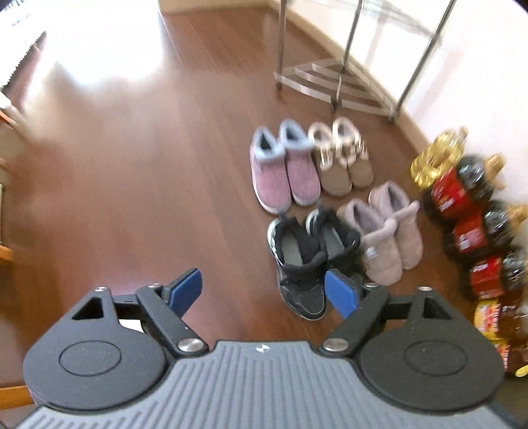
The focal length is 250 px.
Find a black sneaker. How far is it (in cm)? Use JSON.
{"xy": [299, 255], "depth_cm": 60.5}
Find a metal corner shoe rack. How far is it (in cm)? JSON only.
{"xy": [356, 91], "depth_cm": 97.0}
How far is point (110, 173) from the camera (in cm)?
82.6
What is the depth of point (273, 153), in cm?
70.5
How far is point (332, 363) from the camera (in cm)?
5.4
